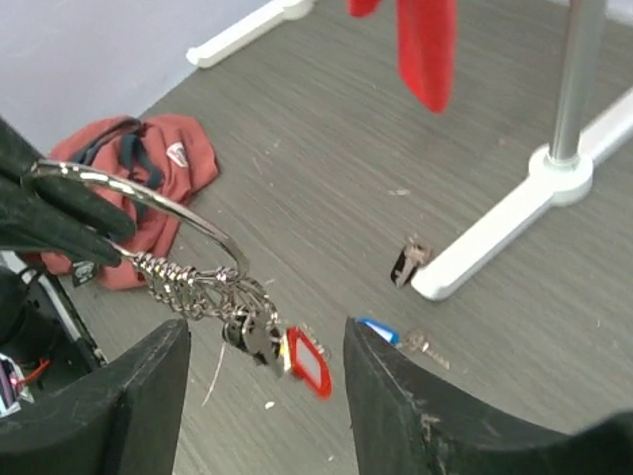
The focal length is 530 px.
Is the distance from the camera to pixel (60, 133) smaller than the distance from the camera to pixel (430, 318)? no
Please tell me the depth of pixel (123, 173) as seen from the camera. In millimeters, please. 650 millimeters
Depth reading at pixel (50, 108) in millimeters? 780 millimeters
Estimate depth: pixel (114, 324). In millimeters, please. 608 millimeters
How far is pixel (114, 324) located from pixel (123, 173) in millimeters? 187 millimeters
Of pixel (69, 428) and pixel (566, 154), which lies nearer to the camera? pixel (69, 428)
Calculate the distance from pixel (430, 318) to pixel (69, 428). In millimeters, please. 467 millimeters
